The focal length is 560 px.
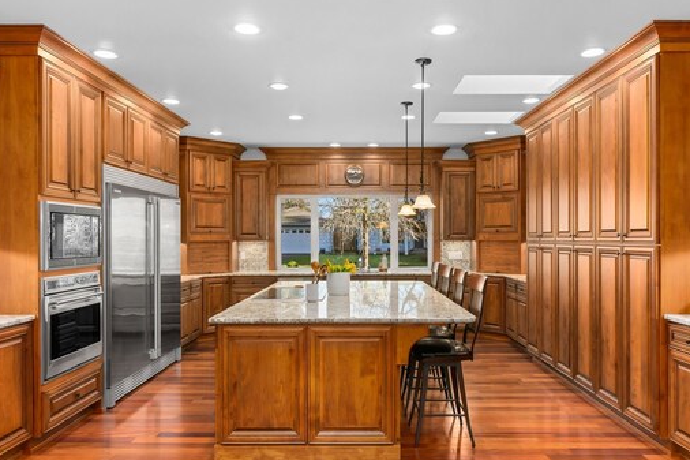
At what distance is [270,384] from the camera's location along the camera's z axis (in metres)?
3.21

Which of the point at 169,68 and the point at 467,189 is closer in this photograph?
the point at 169,68

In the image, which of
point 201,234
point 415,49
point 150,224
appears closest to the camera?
point 415,49

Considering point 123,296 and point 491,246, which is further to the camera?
point 491,246

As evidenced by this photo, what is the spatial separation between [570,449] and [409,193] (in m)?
4.91

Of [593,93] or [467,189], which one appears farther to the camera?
[467,189]

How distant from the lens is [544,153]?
209 inches

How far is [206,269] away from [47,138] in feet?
13.5

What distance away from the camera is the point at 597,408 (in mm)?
4199

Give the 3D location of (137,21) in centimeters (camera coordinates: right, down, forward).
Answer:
(-124, -124, 338)

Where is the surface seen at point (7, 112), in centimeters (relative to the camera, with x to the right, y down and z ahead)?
(-209, -72, 352)

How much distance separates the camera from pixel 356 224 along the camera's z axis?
820 centimetres

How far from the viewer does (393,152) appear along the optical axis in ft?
25.8

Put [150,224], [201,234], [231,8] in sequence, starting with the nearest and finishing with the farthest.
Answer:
1. [231,8]
2. [150,224]
3. [201,234]

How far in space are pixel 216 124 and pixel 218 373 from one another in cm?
383

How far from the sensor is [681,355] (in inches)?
128

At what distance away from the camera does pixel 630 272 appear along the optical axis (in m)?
3.72

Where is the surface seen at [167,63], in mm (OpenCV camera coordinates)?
(-1312, -1227, 4186)

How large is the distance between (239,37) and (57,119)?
1.31m

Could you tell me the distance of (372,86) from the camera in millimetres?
4799

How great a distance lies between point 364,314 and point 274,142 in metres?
4.69

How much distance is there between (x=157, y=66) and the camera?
426 centimetres

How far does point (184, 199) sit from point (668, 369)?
566cm
